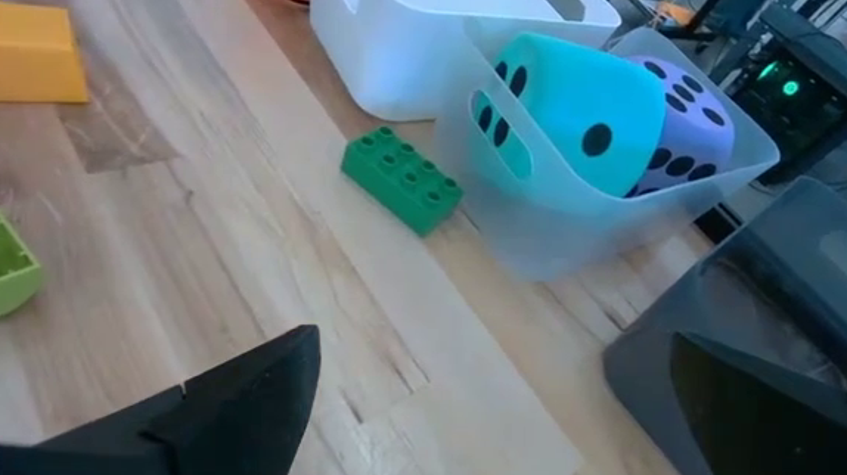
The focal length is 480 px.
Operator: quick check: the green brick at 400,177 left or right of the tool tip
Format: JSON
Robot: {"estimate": "left"}
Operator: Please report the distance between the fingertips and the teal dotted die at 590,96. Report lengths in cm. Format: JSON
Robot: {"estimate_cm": 17.1}
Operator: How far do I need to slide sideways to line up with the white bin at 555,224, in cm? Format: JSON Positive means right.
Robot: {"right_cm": 4.1}
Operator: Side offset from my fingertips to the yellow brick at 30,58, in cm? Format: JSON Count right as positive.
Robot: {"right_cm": -20.0}
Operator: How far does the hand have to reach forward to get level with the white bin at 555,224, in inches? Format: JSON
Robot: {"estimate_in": 5.5}
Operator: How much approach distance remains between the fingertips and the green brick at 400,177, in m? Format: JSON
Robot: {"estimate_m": 0.168}
